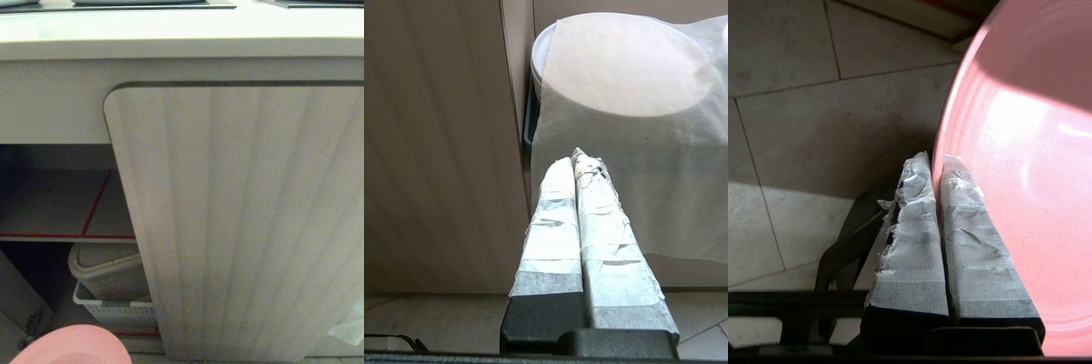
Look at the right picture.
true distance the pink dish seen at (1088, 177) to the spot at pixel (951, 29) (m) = 0.48
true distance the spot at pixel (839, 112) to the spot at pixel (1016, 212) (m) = 0.51
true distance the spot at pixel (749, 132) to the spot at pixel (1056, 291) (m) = 0.56
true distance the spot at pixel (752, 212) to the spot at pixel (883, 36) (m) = 0.41
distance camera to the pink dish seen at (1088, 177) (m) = 0.18
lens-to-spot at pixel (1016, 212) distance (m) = 0.16
